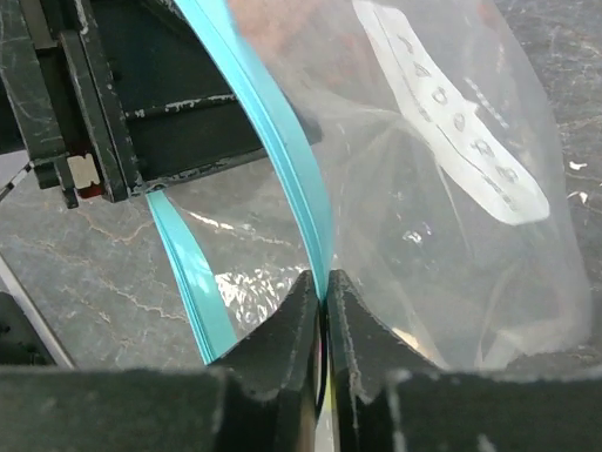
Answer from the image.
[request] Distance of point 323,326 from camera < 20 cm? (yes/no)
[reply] yes
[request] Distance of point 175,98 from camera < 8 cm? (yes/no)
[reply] no
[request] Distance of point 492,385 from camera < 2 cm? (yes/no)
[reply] no
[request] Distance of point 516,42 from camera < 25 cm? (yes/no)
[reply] no
